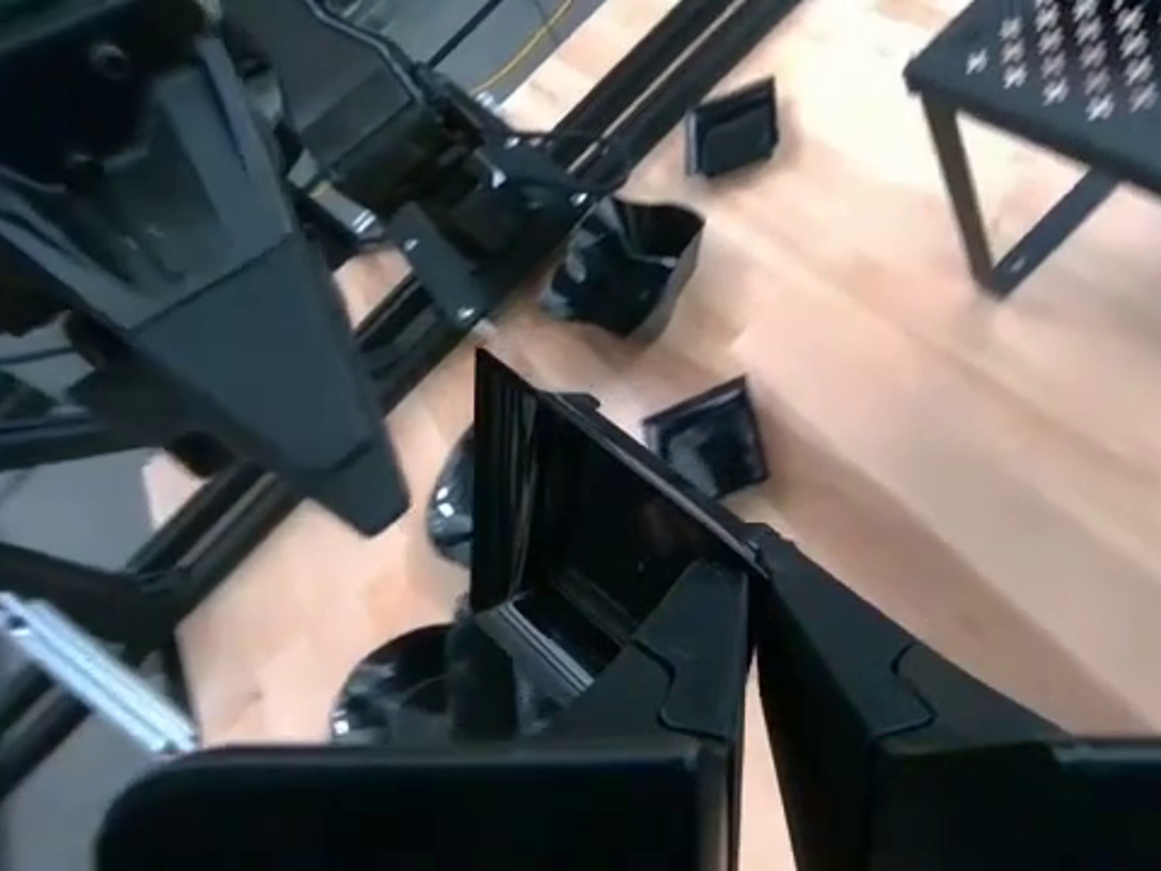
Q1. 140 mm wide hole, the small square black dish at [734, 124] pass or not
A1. Yes.

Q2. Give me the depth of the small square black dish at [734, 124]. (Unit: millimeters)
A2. 498 mm.

